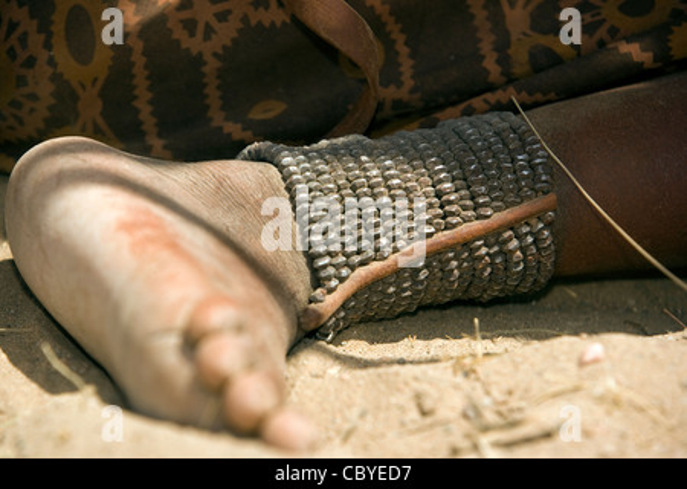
Where along the depth axis is the thin dry twig at <63, 367>, counting from the camera? In centimeters, please. Roughly is fine. -> ~39 cm
How long is the woven anklet band please? In centimeters, please. Roughly is fine. -> ~12 cm
how far is the thin dry twig at <63, 367> from the woven anklet band at <419, 217> in real life
In centimeters, please. Roughly is fine. -> ~17 cm
